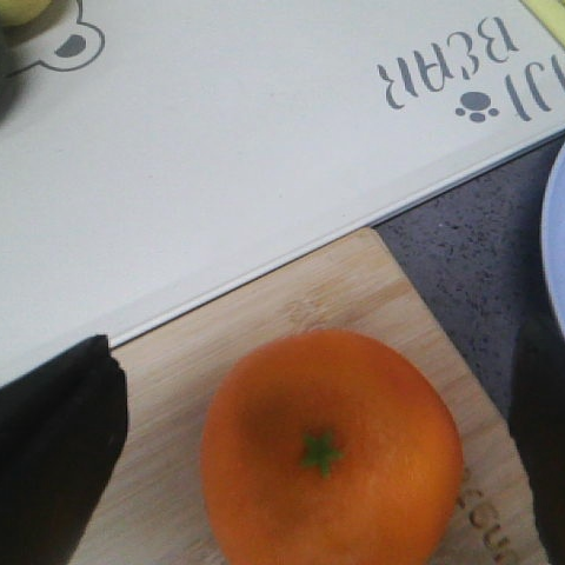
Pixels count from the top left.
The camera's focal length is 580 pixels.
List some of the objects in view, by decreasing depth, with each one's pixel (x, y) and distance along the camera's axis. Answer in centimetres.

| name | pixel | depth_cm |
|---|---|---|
| wooden cutting board | [151, 510] | 19.1 |
| orange persimmon | [320, 446] | 14.6 |

